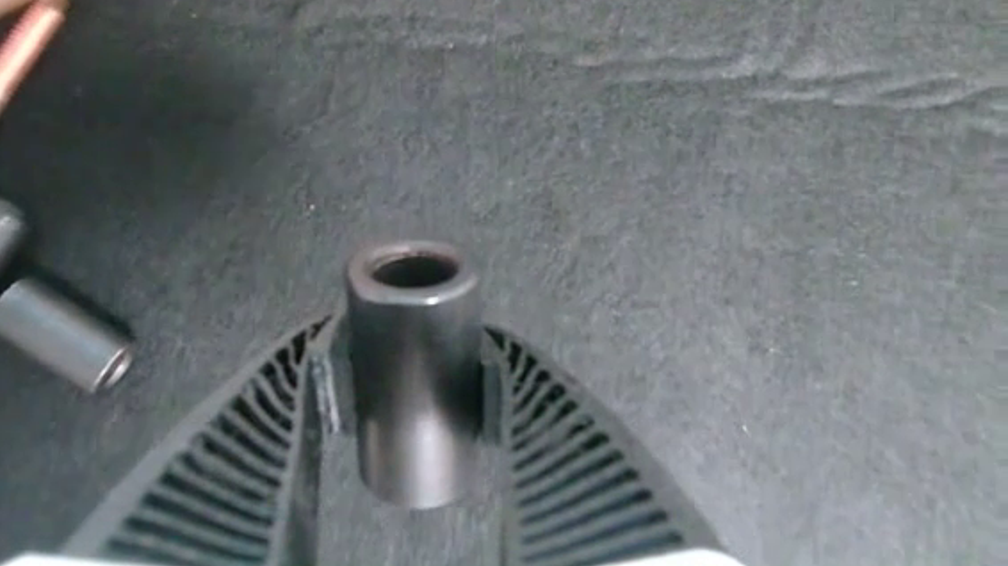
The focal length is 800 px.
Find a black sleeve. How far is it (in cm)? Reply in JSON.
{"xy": [414, 365], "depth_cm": 11.9}
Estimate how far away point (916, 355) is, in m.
0.23
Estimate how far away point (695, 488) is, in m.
0.23
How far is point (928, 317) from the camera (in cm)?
23.2
